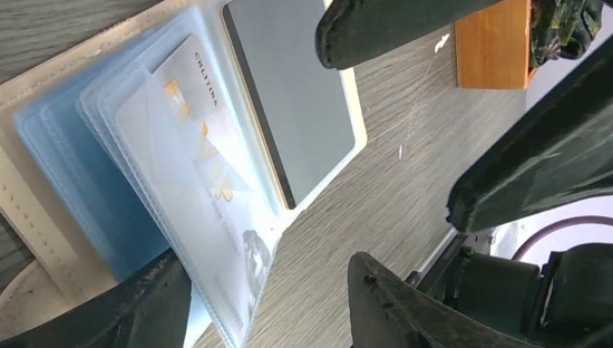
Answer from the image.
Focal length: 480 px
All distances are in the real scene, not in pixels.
Query: How far is it from point (500,68) over to point (67,242)?
Result: 12.6 inches
Query: Depth reading at point (65,347)?
Result: 2.7 inches
Query: From where this photo was taken, how far away is point (164,327)?
Result: 4.3 inches
Query: camera distance: point (67,242) less than point (460,97)? (Y/N)
Result: Y
Query: Need depth of point (198,156) from the camera.
Result: 5.6 inches
